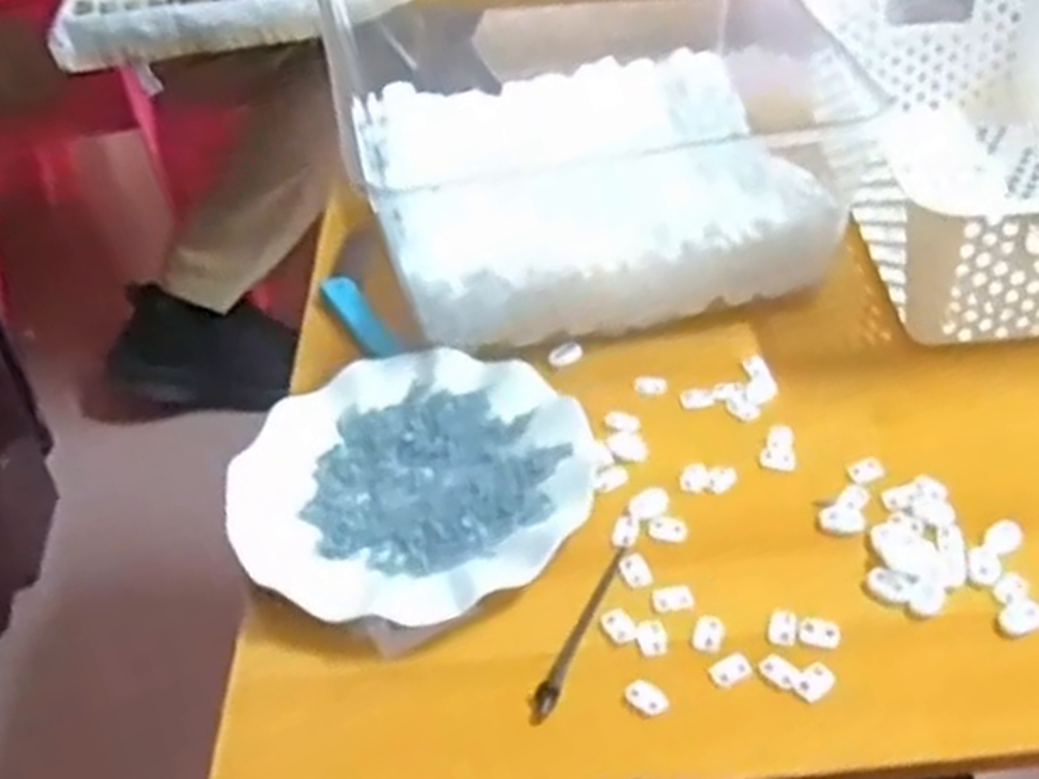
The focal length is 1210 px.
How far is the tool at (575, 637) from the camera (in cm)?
58.4
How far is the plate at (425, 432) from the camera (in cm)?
64.1
